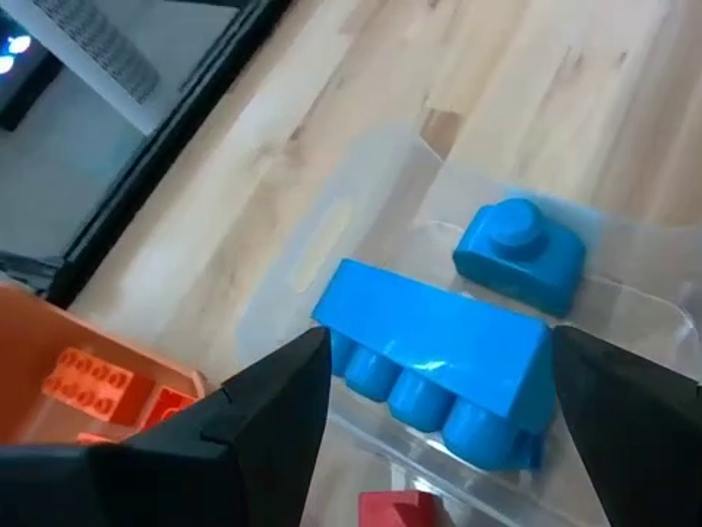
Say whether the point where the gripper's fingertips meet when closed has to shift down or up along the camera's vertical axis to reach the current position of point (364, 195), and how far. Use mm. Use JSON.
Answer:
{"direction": "up", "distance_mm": 67}

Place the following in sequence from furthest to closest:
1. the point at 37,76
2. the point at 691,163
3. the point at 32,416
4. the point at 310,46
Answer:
the point at 37,76, the point at 310,46, the point at 32,416, the point at 691,163

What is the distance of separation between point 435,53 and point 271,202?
0.17 m

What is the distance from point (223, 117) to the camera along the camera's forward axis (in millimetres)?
421

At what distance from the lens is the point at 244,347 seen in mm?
312

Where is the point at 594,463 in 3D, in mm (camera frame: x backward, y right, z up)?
(-83, 45, -37)

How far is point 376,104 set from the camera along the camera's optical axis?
0.36 m

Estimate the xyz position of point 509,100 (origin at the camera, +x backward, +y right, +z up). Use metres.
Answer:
(-0.321, 0.111, 0.114)

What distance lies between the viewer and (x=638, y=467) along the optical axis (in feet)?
0.23

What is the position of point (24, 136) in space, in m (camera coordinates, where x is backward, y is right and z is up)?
(-2.224, -1.436, 0.558)

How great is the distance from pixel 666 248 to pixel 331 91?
0.27 meters

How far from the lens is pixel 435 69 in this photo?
359 mm

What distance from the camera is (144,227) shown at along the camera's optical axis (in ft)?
1.30

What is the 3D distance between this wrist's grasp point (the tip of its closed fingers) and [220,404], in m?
0.05

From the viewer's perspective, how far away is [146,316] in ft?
1.16

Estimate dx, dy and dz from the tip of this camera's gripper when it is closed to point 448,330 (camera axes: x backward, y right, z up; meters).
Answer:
(-0.086, 0.020, -0.008)

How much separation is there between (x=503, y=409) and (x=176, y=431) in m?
0.13

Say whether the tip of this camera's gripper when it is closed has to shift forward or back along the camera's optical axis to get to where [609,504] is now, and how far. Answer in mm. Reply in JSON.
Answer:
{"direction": "back", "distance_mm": 29}

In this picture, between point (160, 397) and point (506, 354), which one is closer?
point (506, 354)

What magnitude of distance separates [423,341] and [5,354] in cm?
27.5

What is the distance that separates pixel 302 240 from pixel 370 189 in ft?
0.20

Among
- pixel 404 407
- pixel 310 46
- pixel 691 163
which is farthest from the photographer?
pixel 310 46

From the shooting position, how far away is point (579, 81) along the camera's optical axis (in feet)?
1.01

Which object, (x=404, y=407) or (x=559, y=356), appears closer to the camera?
(x=559, y=356)

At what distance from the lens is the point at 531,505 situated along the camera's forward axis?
0.705 feet

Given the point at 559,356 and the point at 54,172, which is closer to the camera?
the point at 559,356

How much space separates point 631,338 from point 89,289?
0.38 metres
